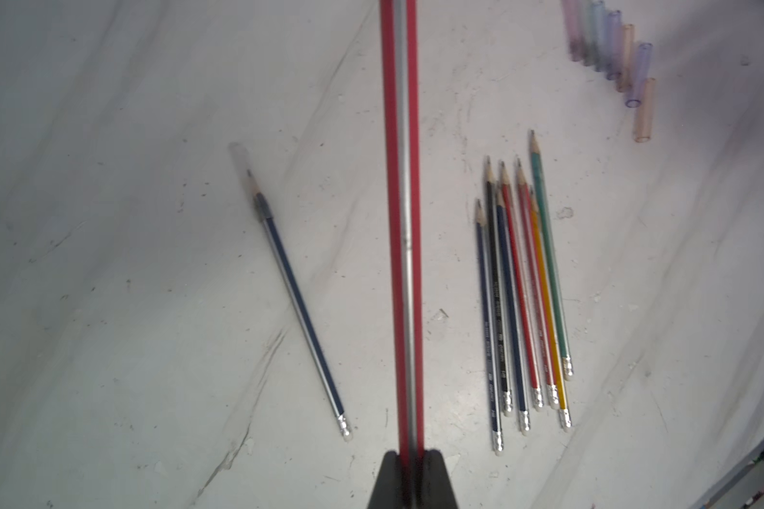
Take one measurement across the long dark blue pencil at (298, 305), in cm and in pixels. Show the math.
Actual span: about 18.8 cm
Endpoints: (249, 170), (348, 440)
Span in pixels = sqrt((348 - 249)^2 + (440 - 170)^2) = 288 px
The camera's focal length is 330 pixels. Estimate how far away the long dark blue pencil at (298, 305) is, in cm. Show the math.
Depth = focal length * actual span / span in pixels = 330 * 18.8 / 288 = 21.5 cm
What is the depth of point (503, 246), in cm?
25.1
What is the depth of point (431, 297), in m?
0.246
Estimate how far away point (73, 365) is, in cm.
20.5
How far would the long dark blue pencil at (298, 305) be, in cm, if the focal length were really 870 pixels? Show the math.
Depth = focal length * actual span / span in pixels = 870 * 18.8 / 288 = 56.8 cm
